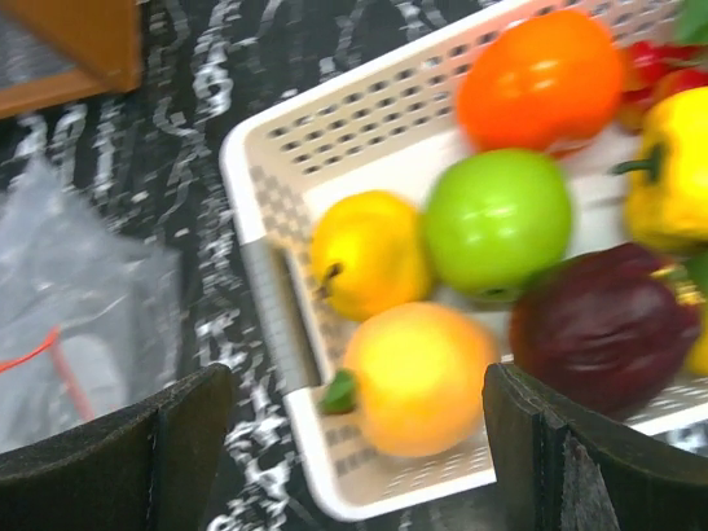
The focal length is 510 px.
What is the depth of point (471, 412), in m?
0.24
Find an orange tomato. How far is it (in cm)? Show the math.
Location: (540, 78)
Endpoints: (454, 104), (624, 61)
Apparent size = √((624 − 454)² + (104 − 61)²) = 175 px
Physical size ≈ 8.4 cm
Distance = focal length × physical size / apparent size = 510 × 8.4 / 175 = 24.5 cm
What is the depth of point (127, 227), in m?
0.38
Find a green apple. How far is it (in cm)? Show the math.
Location: (497, 223)
Endpoints: (497, 150), (497, 302)
Apparent size = 302 − 150 = 152 px
Physical size ≈ 7.5 cm
Distance = focal length × physical size / apparent size = 510 × 7.5 / 152 = 25.2 cm
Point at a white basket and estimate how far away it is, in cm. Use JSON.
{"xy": [281, 324], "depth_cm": 24.8}
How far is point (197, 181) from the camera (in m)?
0.37
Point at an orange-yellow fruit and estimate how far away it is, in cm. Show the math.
Location: (417, 377)
Endpoints: (405, 305), (444, 450)
Apparent size = √((444 − 405)² + (450 − 305)²) = 150 px
Physical size ≈ 7.3 cm
Distance = focal length × physical size / apparent size = 510 × 7.3 / 150 = 24.8 cm
